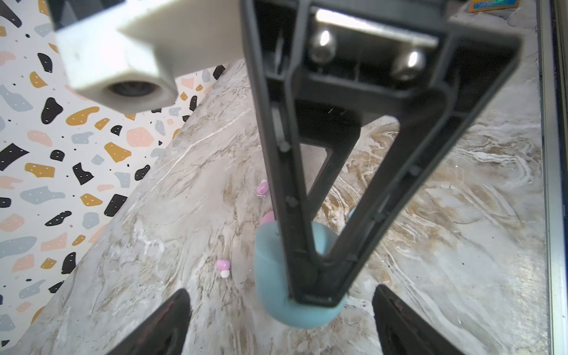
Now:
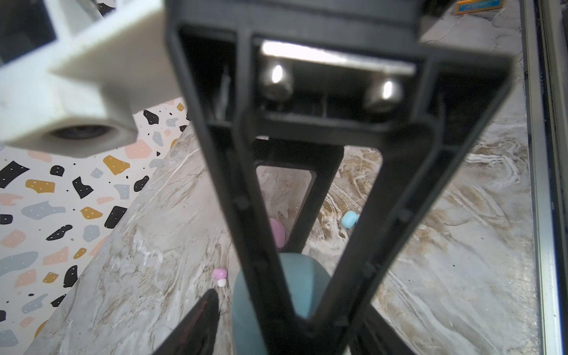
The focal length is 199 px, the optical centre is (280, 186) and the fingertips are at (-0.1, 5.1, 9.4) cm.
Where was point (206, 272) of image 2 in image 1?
[208, 263]
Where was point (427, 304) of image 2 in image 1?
[435, 301]
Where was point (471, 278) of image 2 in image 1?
[480, 277]
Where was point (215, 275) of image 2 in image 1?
[218, 266]
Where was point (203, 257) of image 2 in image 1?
[206, 248]
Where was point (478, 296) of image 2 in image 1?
[487, 295]
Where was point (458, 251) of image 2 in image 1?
[468, 249]
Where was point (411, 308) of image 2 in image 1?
[418, 304]
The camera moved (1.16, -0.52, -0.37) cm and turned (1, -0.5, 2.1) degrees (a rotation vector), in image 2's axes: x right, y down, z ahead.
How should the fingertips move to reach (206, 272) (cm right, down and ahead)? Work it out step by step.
Match in image 1: (208, 263)
Lens distortion: small
Corrected for the turn = (208, 263) rotated by (-1, 0.5, -2.1) degrees = (212, 269)
Shift in x = 212 - 206 = 6 px, too small to triangulate
Estimated depth: about 30.9 cm
Right of the camera: about -11.5 cm
Down from the camera: about 12.4 cm
From the fingertips = (right, down, depth) - fingertips = (-11.5, 12.4, 30.9) - (-0.1, 5.1, 9.4) = (-11.4, 7.3, 21.5) cm
Between the fingers? no
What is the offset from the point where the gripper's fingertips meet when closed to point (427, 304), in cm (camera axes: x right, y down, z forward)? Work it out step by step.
Match in image 1: (435, 301)
Lens distortion: small
Corrected for the turn = (435, 301) rotated by (-1, 0.5, -2.1) degrees = (444, 301)
Shift in x = 444 - 427 = 17 px
Pixels from centre = 444 - 280 = 164 px
Depth = (focal length * move right - pixels from centre * move ahead) / shift = (199 * 1.16 - 164 * (-0.37)) / 17 = (230.84 - (-60.68)) / 17 = 291.52 / 17 = 17.1 cm
Right of the camera: about 12.7 cm
Down from the camera: about 9.4 cm
From the fingertips = (right, down, depth) - fingertips = (12.7, 9.4, 17.1) - (-0.1, 5.1, 9.4) = (12.8, 4.3, 7.7) cm
Between the fingers? no
